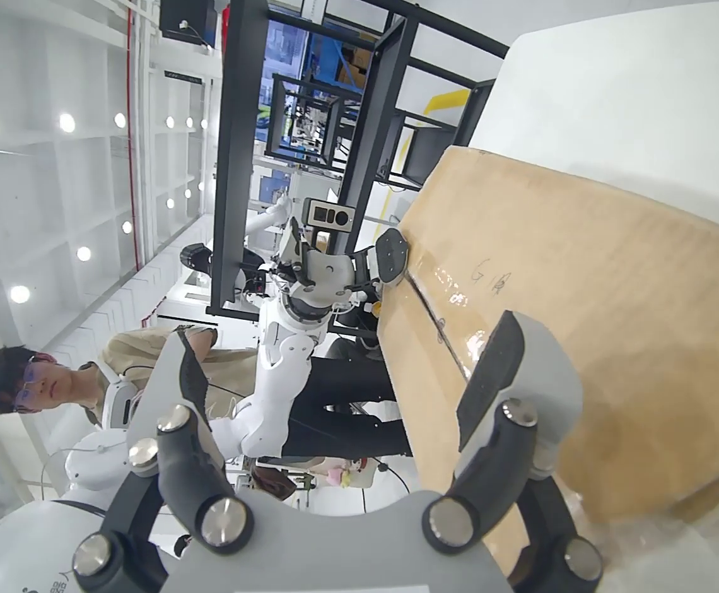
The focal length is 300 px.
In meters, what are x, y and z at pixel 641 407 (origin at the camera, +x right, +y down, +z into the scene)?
(0.098, 0.039, 0.103)

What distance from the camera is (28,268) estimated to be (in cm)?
329.7

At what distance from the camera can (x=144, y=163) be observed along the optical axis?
4123 millimetres

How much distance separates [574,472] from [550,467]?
0.064 meters

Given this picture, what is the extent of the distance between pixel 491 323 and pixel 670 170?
23.2 centimetres

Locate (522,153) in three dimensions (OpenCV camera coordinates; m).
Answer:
(0.231, -0.200, 0.433)

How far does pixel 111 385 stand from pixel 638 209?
984mm

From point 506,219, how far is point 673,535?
0.162 m

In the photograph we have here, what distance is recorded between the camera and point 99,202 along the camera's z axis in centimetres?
409.8

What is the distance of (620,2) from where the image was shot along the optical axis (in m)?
0.884

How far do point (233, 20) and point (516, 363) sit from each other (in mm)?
771

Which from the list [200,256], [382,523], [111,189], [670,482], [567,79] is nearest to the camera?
[382,523]

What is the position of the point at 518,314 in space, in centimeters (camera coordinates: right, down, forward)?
(4.8, 0.6, 9.3)

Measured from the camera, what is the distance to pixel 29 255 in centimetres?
325.5

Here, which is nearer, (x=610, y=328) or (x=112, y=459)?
(x=610, y=328)

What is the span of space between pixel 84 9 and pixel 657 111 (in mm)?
5328

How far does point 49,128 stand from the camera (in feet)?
10.253

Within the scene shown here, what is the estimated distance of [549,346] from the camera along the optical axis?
82mm

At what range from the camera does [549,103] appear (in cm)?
39.4

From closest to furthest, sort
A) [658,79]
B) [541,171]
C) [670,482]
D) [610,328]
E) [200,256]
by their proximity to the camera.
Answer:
[670,482] → [610,328] → [541,171] → [658,79] → [200,256]

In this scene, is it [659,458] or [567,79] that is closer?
[659,458]

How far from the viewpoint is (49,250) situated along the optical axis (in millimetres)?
3502

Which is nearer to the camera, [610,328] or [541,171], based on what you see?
[610,328]
